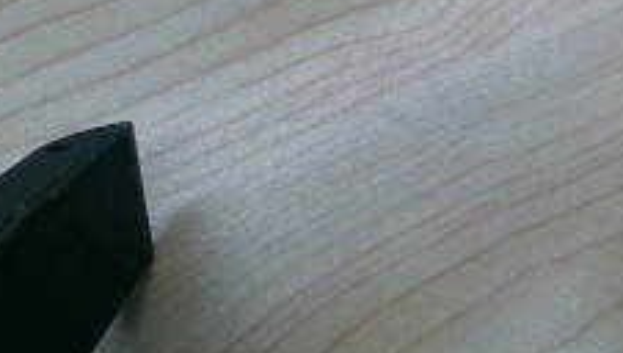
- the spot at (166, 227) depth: 107 mm.
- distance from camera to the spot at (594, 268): 97 mm.
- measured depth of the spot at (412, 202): 105 mm.
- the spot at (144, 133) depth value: 115 mm.
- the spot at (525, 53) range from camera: 114 mm.
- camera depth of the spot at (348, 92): 114 mm.
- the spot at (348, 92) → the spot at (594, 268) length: 54 mm.
